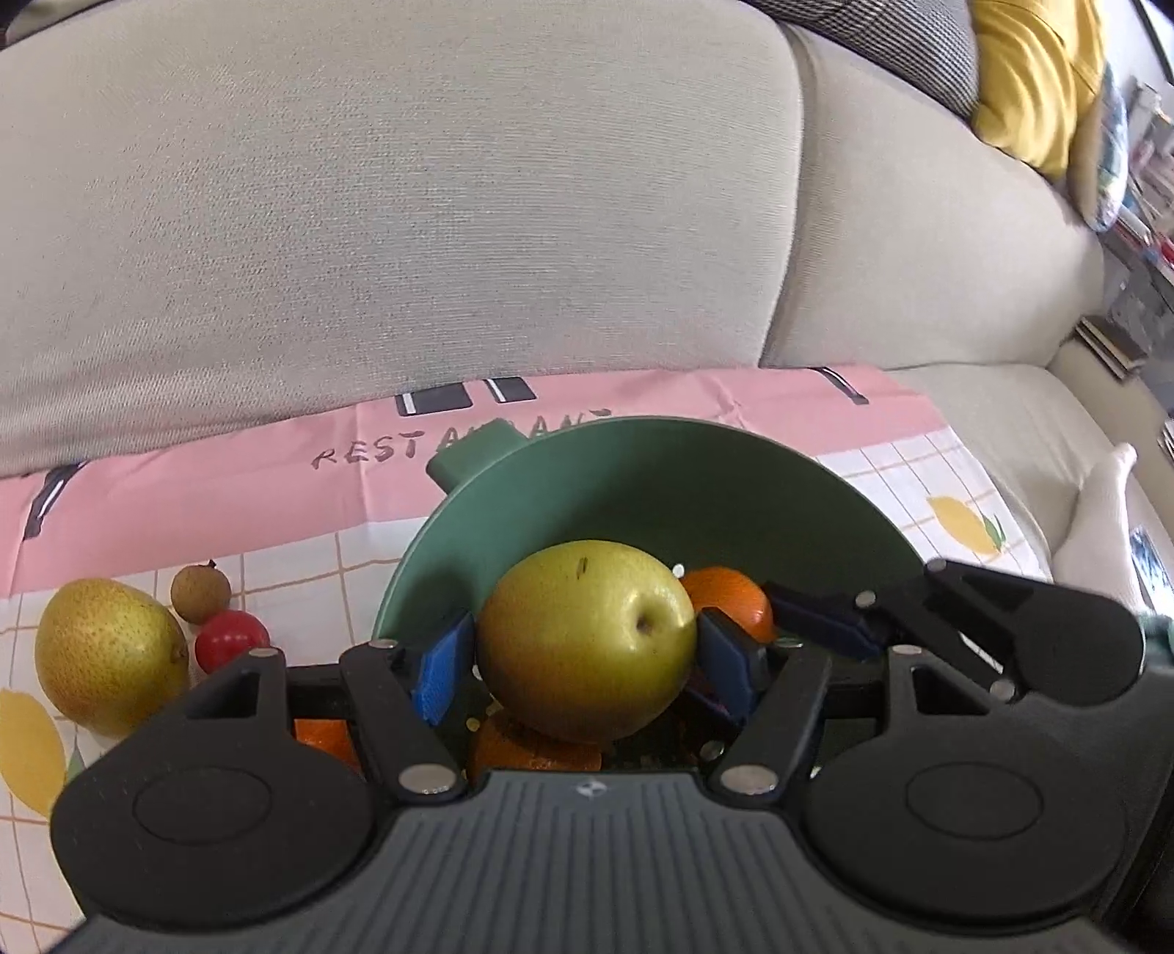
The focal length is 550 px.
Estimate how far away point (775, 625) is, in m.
0.18
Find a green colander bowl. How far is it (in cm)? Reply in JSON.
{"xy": [661, 470], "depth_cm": 20.6}
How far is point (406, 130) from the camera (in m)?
0.23
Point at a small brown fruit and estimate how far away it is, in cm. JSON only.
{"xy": [200, 593], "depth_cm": 17.6}
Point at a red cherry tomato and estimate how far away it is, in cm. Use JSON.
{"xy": [232, 639], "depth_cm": 16.5}
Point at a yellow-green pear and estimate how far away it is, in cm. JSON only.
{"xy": [588, 641], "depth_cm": 12.0}
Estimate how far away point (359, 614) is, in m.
0.20
